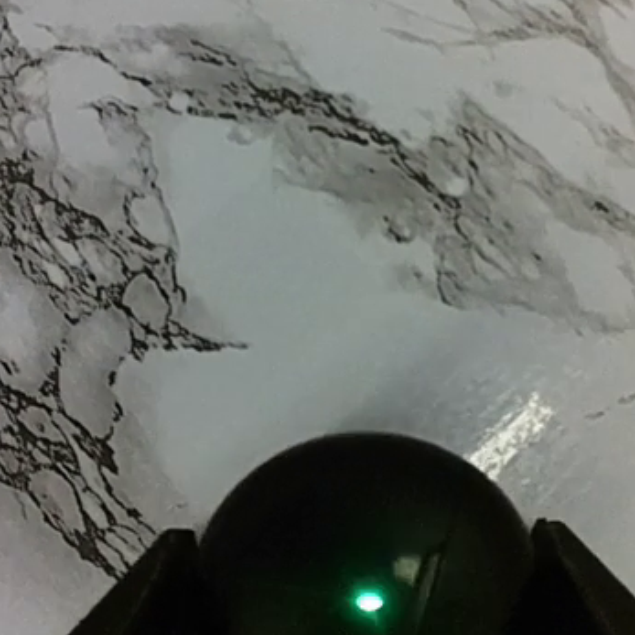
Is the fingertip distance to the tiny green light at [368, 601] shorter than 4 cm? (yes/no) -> yes
